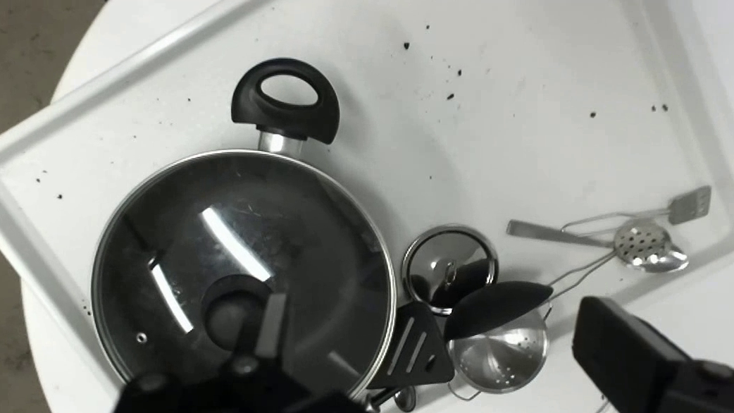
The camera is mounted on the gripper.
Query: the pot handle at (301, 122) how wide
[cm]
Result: Best guess: 5.5 centimetres.
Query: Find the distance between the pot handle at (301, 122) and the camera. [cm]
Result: The depth is 39.8 centimetres.
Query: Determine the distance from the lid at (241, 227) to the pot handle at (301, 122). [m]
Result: It comes to 0.101 metres.
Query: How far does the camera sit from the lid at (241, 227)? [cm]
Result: The depth is 43.2 centimetres.
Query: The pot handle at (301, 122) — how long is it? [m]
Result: 0.080 metres.
